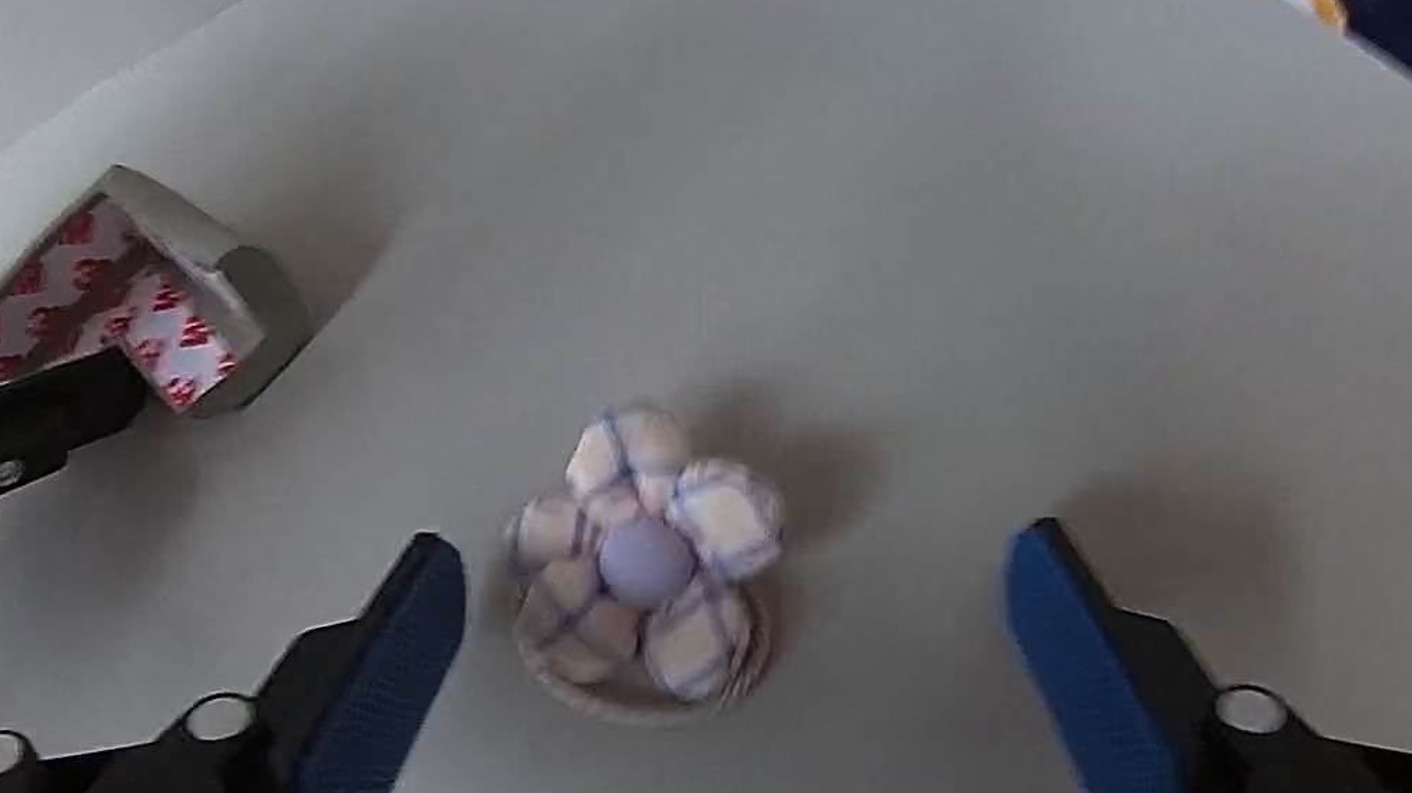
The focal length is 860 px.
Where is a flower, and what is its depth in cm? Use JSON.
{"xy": [633, 565], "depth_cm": 11.0}
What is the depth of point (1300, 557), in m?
0.116
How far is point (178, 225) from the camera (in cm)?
14.0
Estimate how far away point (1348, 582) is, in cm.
11.2
